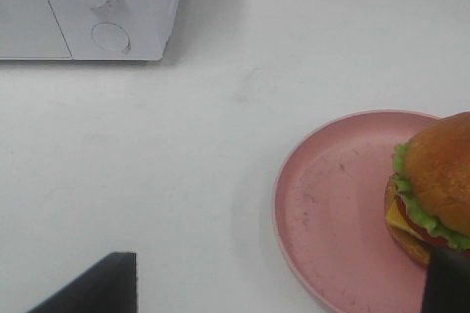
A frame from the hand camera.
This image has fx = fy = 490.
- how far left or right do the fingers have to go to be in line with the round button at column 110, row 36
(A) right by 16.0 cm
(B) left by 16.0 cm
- (B)
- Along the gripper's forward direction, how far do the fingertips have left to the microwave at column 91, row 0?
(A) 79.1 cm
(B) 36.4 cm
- (B)
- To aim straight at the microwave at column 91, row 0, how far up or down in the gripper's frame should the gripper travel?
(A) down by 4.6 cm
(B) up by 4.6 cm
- (B)
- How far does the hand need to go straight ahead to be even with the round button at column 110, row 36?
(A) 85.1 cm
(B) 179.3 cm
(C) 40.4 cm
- (C)
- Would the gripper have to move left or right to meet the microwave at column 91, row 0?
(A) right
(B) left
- (B)
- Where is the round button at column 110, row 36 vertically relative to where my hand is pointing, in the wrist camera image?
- up by 0.9 cm
